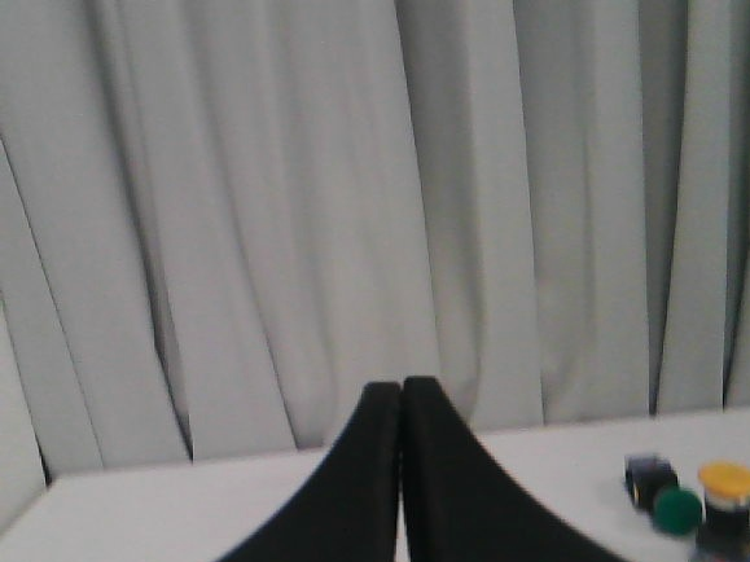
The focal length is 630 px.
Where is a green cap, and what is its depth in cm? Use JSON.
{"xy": [676, 512], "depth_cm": 49.2}
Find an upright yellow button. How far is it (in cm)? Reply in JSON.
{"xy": [728, 483], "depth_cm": 43.1}
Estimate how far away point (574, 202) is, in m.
0.635
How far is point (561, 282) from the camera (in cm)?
66.4
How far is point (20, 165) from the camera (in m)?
0.594
